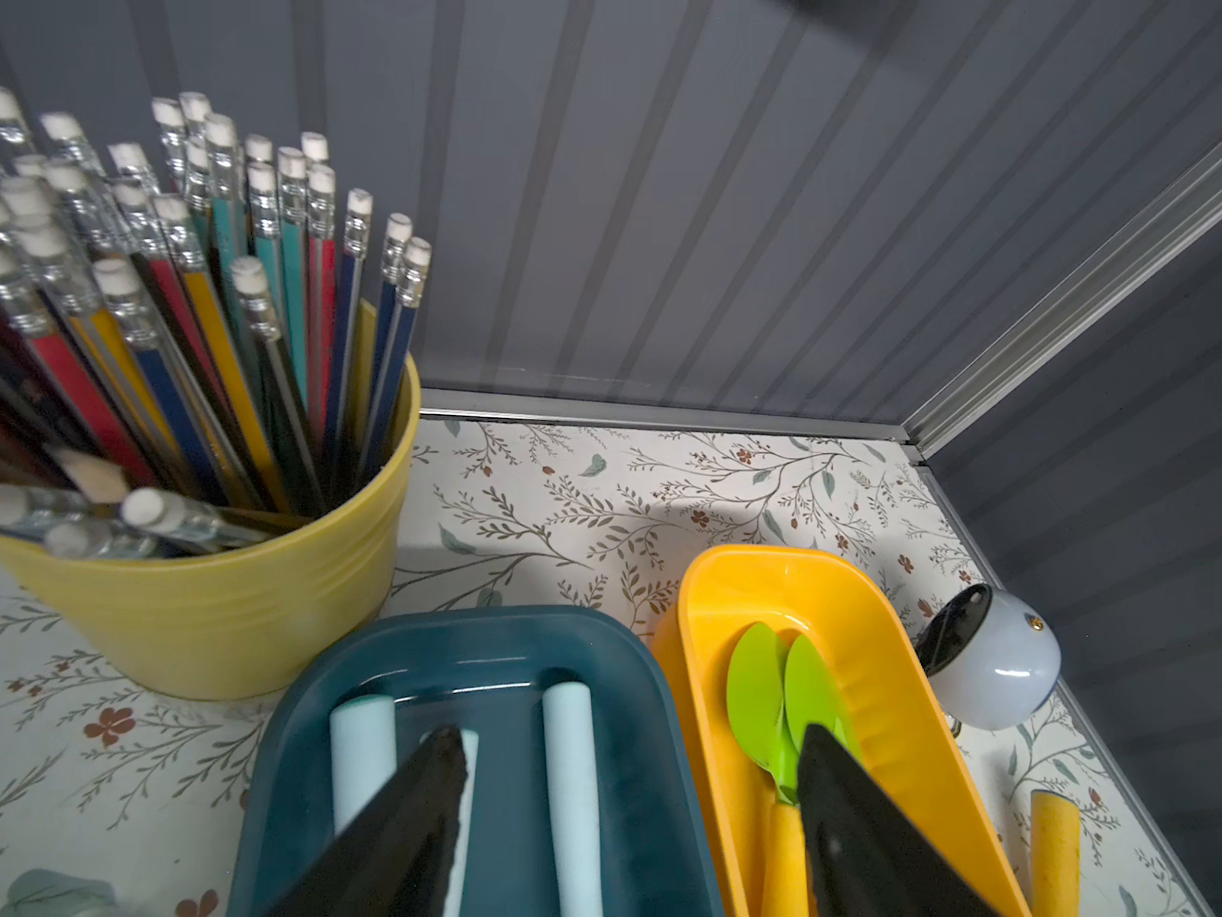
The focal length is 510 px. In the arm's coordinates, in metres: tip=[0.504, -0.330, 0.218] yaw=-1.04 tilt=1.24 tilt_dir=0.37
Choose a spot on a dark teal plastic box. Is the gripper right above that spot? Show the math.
Dark teal plastic box: pixel (467, 666)
Where the gripper would land: (450, 870)
Error right in the image ≈ -0.011 m (as if seen from straight overhead; perspective puts the point's pixel right of the landing spot)
Error up in the image ≈ 0.078 m
Image right, in the arm's axes = (cos(yaw), sin(yaw)) = (cos(-1.04), sin(-1.04)) = (0.506, -0.862)
Image up, in the arm's axes = (-sin(yaw), cos(yaw)) = (0.862, 0.506)
Move = error right * image right + error up * image up = -0.011 * (0.506, -0.862) + 0.078 * (0.862, 0.506) = (0.062, 0.049) m
New position = tip + move = (0.504, -0.330) + (0.062, 0.049) = (0.566, -0.281) m
Distance to move = sqrt(0.062^2 + 0.049^2) = 0.079 m
Lined up (within 0.02 m)? 0.079 >= 0.02, so no
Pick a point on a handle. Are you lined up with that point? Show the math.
Handle: pixel (783, 835)
Where the gripper would land: (450, 870)
Error right in the image ≈ 0.159 m
Error up in the image ≈ 0.016 m
Image right, in the arm's axes = (cos(yaw), sin(yaw)) = (cos(-1.04), sin(-1.04)) = (0.506, -0.862)
Image up, in the arm's axes = (-sin(yaw), cos(yaw)) = (0.862, 0.506)
Move = error right * image right + error up * image up = 0.159 * (0.506, -0.862) + 0.016 * (0.862, 0.506) = (0.094, -0.129) m
New position = tip + move = (0.504, -0.330) + (0.094, -0.129) = (0.598, -0.459) m
Distance to move = sqrt(0.094^2 + (-0.129)^2) = 0.160 m
Lined up (within 0.02 m)? 0.160 >= 0.02, so no
